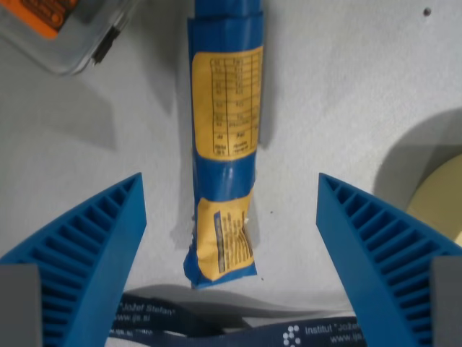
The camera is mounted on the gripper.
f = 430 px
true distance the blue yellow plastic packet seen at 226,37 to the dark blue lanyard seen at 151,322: 0.175 metres.
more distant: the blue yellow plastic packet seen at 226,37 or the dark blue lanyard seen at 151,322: The dark blue lanyard.
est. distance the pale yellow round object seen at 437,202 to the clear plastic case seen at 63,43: 0.198 metres.
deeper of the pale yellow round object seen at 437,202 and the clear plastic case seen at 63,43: The pale yellow round object.
